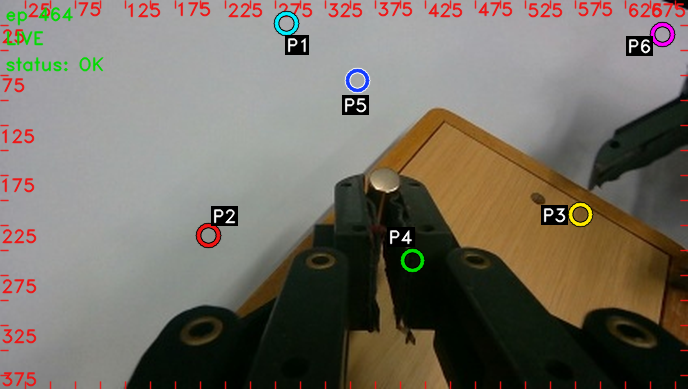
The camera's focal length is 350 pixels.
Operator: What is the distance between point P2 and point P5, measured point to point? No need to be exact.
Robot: Point P2 and point P5 are 5 inches apart.
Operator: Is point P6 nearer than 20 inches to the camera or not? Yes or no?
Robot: yes
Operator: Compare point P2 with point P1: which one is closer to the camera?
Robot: Comparing how far point P2 and point P1 are from the camera, the nearer is point P2.
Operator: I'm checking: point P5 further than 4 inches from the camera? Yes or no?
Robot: yes
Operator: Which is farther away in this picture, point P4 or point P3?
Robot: Of point P4 and point P3, the one farther from the camera is point P3.
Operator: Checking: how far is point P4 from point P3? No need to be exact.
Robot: The straight-line distance between point P4 and point P3 is 4 inches.
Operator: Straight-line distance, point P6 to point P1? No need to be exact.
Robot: Point P1 lies at a distance from point P6 of about 12 inches.
